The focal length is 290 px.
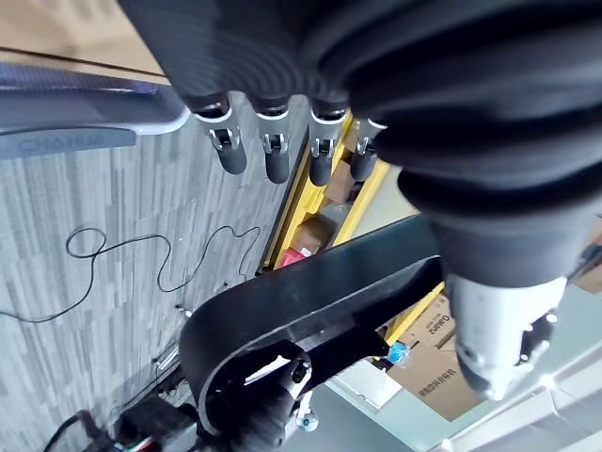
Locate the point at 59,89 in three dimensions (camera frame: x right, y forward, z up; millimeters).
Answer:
(-322, 377, 199)

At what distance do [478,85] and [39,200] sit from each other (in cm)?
111.7

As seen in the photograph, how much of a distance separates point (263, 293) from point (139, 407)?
0.575 feet

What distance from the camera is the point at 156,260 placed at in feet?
4.67

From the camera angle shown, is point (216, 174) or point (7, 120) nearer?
point (7, 120)

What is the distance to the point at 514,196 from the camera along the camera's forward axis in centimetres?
8.3

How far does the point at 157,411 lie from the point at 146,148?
1.01 meters

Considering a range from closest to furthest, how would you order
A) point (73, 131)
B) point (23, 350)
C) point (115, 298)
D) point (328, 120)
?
1. point (328, 120)
2. point (73, 131)
3. point (23, 350)
4. point (115, 298)

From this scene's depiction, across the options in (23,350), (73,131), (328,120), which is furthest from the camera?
(23,350)

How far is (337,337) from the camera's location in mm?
407

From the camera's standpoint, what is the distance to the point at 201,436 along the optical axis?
240 millimetres

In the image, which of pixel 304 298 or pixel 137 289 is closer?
pixel 304 298

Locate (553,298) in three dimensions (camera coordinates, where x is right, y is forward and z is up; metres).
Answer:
(0.107, 0.127, -0.024)

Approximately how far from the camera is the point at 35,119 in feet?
1.15

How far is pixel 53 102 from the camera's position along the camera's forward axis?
0.37 meters

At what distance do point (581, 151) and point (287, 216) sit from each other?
233.6 cm

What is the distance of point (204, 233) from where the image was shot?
1.64 metres

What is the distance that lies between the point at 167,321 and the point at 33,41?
1890 mm

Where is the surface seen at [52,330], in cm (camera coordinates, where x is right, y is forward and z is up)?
(-100.0, 114.0, -34.3)

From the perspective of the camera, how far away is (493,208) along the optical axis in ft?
0.28

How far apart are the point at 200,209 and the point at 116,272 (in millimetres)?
471

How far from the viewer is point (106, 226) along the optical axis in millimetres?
1075

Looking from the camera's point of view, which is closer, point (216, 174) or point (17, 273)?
point (17, 273)
